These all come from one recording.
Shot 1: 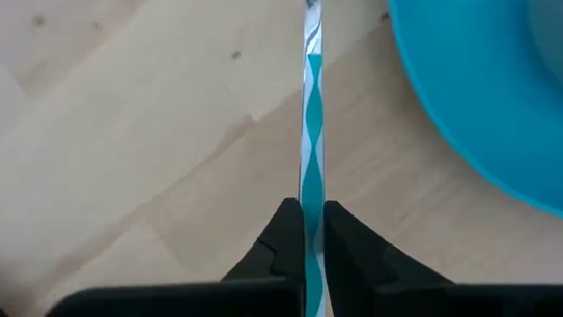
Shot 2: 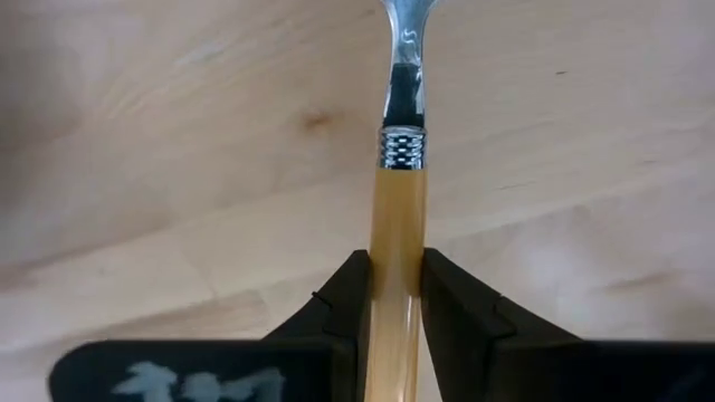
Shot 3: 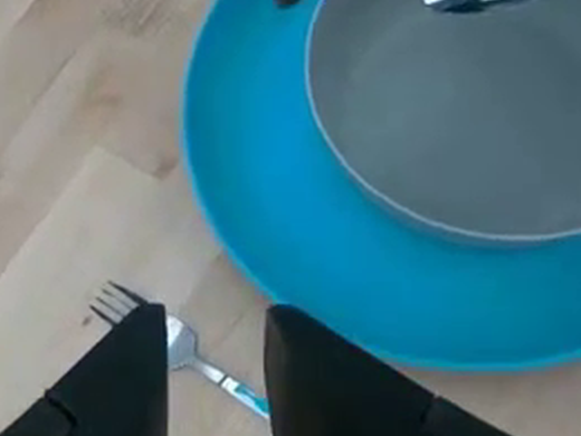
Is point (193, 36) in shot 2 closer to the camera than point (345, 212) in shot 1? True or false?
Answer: false
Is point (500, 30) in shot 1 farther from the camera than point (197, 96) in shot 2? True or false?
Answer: true
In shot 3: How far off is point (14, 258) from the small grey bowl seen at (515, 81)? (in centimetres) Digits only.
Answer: 26.4
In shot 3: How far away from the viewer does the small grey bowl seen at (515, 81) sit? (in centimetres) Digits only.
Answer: 36.5
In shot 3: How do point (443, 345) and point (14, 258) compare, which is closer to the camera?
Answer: point (443, 345)
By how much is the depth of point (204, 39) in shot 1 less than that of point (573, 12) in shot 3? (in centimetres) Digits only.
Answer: 17.1
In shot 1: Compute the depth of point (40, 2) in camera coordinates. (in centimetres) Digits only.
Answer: 19.3
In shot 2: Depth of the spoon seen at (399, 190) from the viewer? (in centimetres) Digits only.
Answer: 9.3
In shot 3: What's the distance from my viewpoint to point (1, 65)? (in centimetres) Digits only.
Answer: 40.7
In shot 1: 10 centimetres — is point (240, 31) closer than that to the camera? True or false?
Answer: false
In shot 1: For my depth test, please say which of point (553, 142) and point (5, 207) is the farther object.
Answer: point (5, 207)
